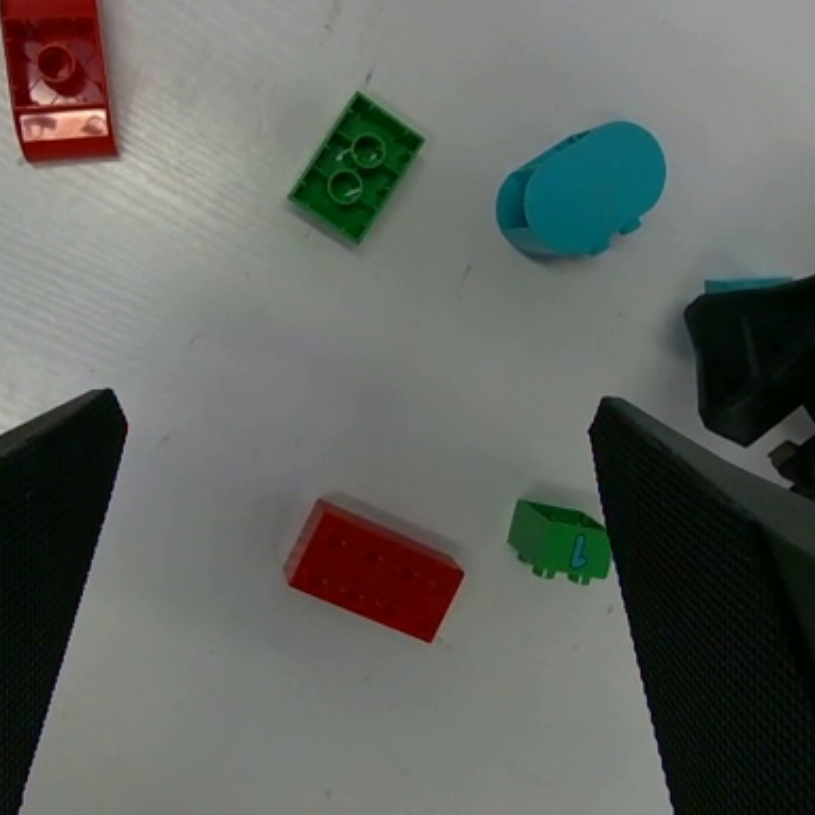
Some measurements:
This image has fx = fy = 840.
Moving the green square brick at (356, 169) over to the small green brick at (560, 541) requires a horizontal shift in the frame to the right.
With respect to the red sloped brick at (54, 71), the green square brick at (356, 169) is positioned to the right in the frame.
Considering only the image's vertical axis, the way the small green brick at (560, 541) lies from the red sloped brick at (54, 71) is down.
